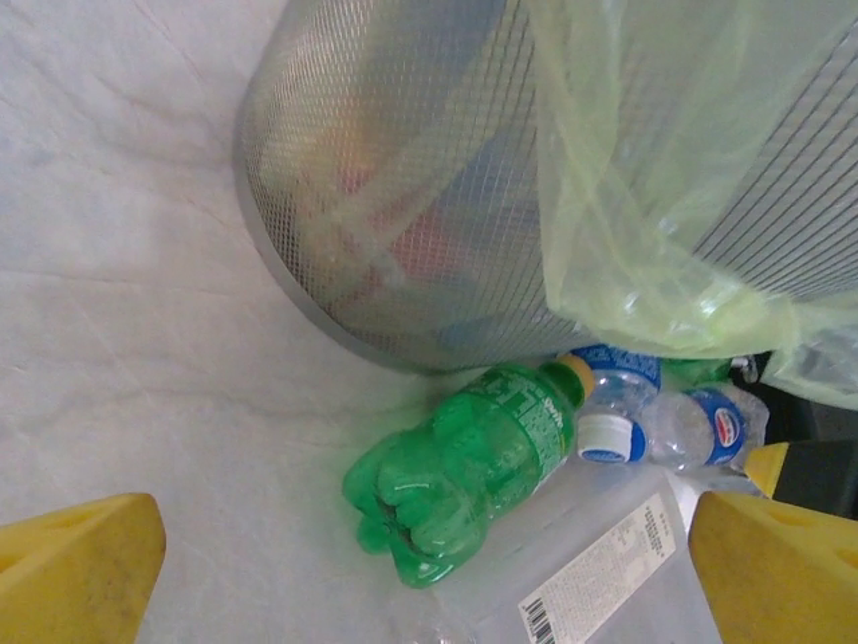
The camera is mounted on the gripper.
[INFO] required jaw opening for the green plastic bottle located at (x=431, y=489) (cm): 5.3
